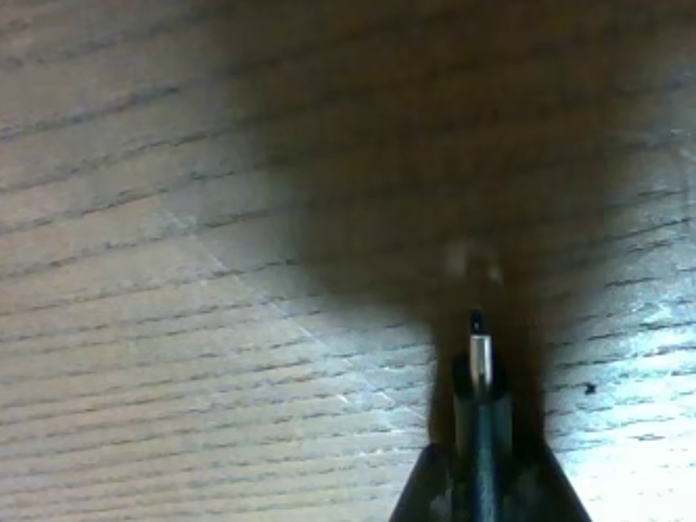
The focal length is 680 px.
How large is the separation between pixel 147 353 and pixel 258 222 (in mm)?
29

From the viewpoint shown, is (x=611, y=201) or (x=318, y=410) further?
(x=318, y=410)

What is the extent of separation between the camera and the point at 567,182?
0.219ft

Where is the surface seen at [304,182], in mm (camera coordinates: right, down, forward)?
(-4, -8, 75)

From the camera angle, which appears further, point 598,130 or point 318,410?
point 318,410

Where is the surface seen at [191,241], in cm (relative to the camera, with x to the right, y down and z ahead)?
(-1.8, -0.2, 8.3)

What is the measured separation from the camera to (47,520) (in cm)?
12.7

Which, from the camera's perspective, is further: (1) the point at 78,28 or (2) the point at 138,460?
(2) the point at 138,460

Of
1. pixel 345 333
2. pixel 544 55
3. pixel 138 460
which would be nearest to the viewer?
pixel 544 55

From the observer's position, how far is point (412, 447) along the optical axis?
9.5 cm

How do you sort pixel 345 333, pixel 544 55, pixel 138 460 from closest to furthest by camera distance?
pixel 544 55 → pixel 345 333 → pixel 138 460

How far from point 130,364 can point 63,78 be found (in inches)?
1.58

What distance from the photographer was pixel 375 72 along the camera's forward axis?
6.5 cm

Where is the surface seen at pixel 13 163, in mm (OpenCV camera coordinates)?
(-37, -11, 82)

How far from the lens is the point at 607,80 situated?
6.0cm

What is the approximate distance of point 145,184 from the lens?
8.0 centimetres

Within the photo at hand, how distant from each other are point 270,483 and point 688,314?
2.63 inches

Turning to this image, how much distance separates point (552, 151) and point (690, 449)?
47mm

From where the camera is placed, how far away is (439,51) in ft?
0.206

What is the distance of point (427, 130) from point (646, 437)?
0.166 feet

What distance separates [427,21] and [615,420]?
2.18 inches

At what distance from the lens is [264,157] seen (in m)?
0.074

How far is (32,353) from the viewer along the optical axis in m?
0.101
